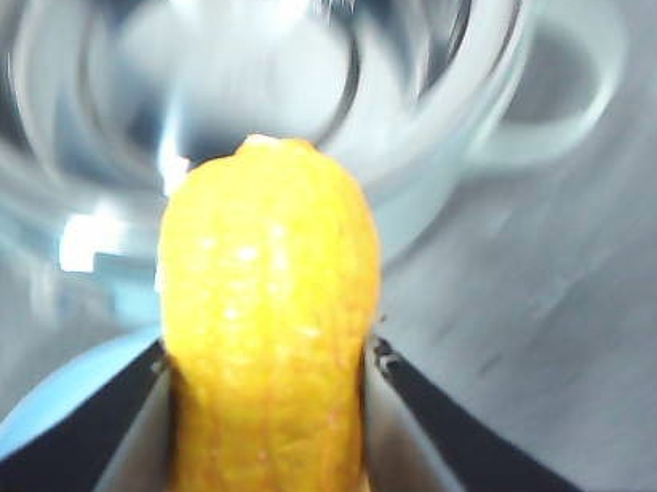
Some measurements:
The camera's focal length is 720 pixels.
### Which sits closer to the camera, the spot at <256, 269> or the spot at <47, 372>, in this frame?
the spot at <256, 269>

### Which sits closer to the camera, the spot at <66, 484> or the spot at <203, 7>, in this frame?
the spot at <66, 484>

### Which sits closer to the camera, the spot at <111, 363> or the spot at <627, 224>, in this frame?
the spot at <111, 363>

### depth of the spot at <545, 280>
(in mm)
356 millimeters

### If you stretched a string from the spot at <627, 224> straight to the spot at <256, 269>, how long would it be (mm)?
299 millimeters

